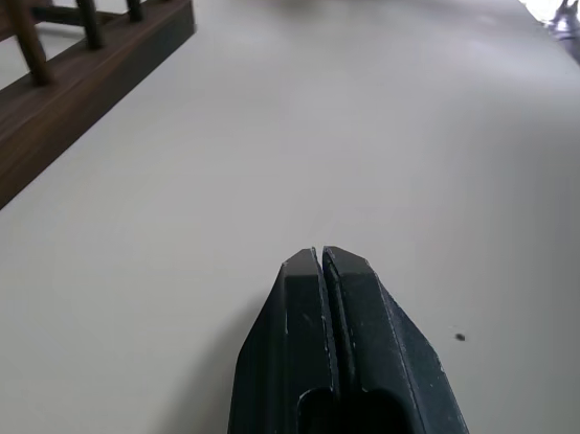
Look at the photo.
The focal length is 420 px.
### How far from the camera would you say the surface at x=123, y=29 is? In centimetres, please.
around 21.4 cm

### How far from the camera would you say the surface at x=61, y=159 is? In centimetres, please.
around 16.0 cm

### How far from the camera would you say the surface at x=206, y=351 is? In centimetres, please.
around 10.1 cm

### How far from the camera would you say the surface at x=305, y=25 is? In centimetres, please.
around 27.5 cm

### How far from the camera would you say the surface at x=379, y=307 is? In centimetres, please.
around 7.0 cm

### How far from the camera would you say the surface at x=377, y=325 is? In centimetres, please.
around 6.7 cm

